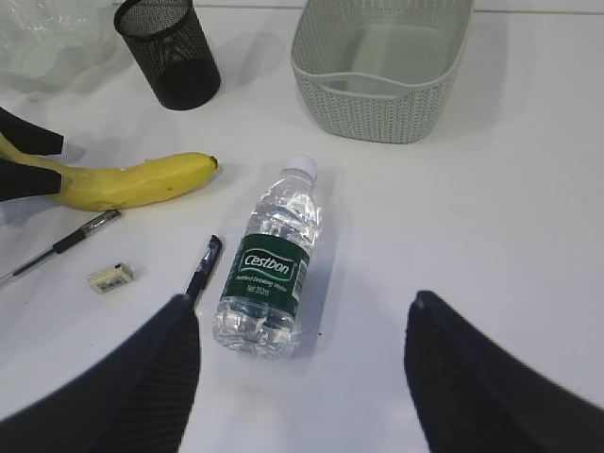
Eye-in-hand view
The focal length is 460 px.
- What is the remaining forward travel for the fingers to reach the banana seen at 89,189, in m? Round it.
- 0.32m
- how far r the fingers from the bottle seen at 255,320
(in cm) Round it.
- 22cm
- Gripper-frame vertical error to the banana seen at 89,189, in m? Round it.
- 0.09m down
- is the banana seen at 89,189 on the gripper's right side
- no
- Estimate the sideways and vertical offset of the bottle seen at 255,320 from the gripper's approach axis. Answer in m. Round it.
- 0.03m left and 0.14m down
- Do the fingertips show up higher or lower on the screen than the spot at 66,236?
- lower
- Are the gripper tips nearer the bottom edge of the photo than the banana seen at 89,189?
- yes
